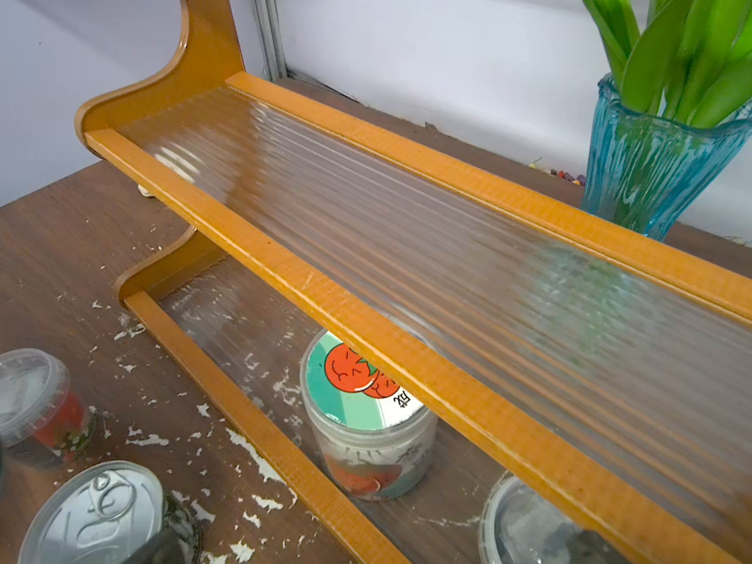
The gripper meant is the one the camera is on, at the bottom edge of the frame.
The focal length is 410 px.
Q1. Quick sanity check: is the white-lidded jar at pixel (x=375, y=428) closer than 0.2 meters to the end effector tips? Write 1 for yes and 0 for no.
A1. 1

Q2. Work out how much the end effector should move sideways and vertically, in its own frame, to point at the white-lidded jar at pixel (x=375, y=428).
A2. right 0.001 meters, then down 0.053 meters

